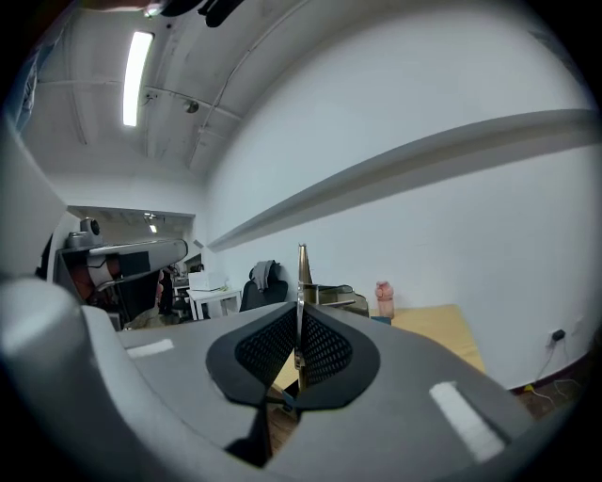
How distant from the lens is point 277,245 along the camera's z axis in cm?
126.2

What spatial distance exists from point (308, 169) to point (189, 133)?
264.4 centimetres

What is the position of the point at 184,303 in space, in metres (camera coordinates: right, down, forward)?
(-2.184, 1.225, 2.086)

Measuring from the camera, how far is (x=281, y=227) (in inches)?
48.23

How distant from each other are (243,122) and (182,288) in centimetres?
331.1

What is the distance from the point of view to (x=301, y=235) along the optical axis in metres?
1.075

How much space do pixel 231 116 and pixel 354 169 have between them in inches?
81.42

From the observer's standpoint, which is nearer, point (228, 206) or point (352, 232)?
point (352, 232)

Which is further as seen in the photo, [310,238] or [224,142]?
[224,142]

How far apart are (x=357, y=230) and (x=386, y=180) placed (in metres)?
0.324

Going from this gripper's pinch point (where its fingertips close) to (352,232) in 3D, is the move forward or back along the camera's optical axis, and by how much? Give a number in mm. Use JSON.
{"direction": "forward", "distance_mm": 708}

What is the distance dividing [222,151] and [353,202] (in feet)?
8.297

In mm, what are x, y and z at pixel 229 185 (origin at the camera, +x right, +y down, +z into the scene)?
(-967, -702, 1721)

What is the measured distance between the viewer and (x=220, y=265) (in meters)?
2.302

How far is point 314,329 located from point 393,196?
801 mm

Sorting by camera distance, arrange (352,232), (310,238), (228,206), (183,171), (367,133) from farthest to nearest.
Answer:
1. (183,171)
2. (228,206)
3. (310,238)
4. (352,232)
5. (367,133)

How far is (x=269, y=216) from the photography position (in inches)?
50.89

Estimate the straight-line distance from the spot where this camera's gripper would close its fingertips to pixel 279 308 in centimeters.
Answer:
1.5

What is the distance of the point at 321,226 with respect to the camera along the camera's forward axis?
3.150 feet

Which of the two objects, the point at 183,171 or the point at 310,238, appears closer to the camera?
the point at 310,238

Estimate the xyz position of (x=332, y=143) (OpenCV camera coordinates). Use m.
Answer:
(0.179, -0.546, 0.720)

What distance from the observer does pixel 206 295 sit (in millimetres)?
1458

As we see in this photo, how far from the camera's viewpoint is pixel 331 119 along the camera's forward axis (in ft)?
2.356

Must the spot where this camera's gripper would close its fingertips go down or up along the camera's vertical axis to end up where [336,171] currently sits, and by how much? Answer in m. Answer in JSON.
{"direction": "up", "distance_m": 0.408}

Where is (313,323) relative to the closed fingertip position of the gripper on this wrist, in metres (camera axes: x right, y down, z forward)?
(0.015, 0.002, -0.023)

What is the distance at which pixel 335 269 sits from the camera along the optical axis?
0.883m

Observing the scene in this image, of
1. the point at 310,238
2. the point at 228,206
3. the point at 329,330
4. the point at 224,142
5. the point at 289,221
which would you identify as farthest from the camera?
the point at 224,142
